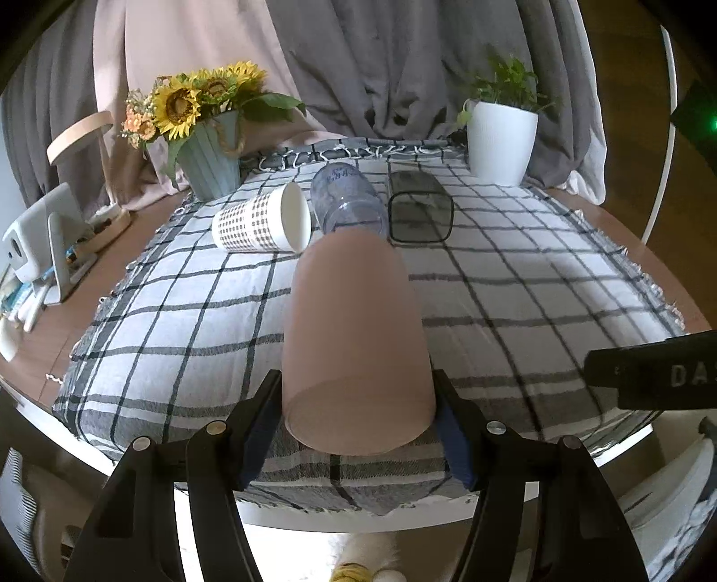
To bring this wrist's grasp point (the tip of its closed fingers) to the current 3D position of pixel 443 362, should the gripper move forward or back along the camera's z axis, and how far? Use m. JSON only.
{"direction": "forward", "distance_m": 0.041}

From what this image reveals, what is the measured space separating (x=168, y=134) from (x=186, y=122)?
0.122 feet

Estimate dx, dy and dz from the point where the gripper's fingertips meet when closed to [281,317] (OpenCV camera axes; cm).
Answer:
(-5.8, -2.5, 8.2)

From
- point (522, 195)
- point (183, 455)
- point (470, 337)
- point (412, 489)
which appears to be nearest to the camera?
point (183, 455)

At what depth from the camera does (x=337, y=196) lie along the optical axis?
0.772 ft

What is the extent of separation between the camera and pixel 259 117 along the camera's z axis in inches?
18.62

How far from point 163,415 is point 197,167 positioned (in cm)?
43.8

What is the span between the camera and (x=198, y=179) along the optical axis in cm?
41.7

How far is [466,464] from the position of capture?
0.211 ft

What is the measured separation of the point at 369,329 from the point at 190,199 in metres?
0.57

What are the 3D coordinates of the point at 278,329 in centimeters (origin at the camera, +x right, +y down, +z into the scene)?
(-5.9, 1.9, 20.4)

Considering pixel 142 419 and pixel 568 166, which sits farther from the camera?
pixel 568 166

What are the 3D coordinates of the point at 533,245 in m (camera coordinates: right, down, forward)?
(0.211, -0.070, 0.272)

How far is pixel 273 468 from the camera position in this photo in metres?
0.13

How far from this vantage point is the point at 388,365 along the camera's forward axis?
92mm

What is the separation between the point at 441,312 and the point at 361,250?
97 millimetres

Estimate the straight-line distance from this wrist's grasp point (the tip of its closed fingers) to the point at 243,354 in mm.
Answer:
99

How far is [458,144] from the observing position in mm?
525

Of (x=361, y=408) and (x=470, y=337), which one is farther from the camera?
(x=470, y=337)

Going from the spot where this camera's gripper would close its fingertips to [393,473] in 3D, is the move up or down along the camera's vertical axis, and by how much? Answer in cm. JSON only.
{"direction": "down", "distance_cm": 5.5}

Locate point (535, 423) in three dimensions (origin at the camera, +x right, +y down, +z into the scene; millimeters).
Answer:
(111, 73, 131)

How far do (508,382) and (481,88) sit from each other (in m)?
0.46

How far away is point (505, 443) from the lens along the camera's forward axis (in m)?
0.07

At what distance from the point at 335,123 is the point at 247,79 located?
0.930 ft

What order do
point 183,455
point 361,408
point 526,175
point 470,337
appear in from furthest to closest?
point 526,175
point 470,337
point 361,408
point 183,455

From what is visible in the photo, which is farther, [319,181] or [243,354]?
[319,181]

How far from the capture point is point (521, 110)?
0.31m
